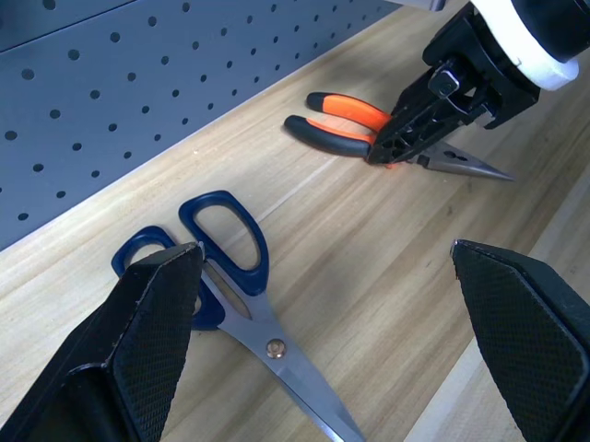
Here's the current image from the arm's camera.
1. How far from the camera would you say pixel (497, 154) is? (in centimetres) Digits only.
26.7
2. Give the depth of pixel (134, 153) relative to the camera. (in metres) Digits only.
0.248
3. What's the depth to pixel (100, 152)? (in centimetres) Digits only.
22.9
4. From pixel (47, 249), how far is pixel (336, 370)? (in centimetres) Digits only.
18.7
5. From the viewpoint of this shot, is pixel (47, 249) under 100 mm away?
no
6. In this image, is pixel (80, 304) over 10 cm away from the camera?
yes
